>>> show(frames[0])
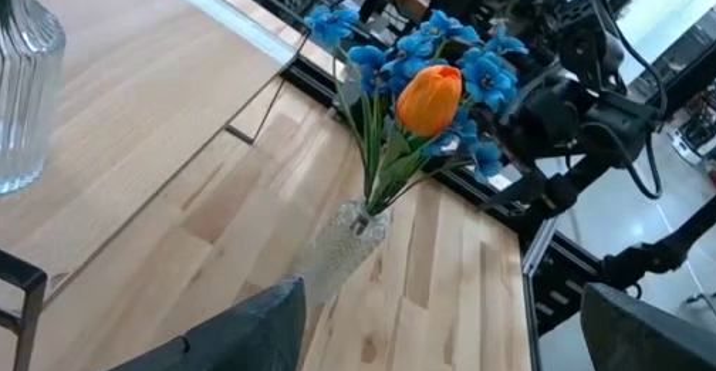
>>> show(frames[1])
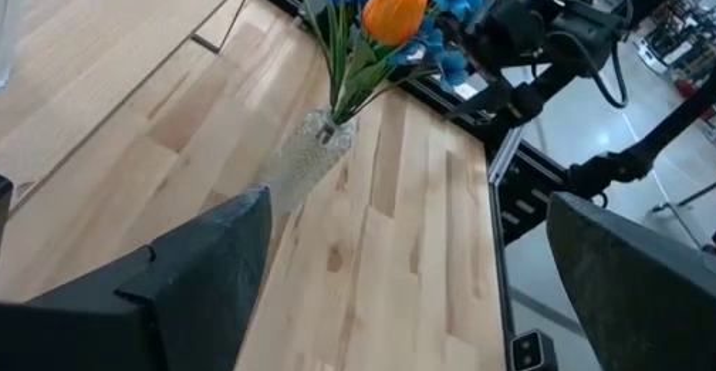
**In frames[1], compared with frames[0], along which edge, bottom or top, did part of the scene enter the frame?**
bottom

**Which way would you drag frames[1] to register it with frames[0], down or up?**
down

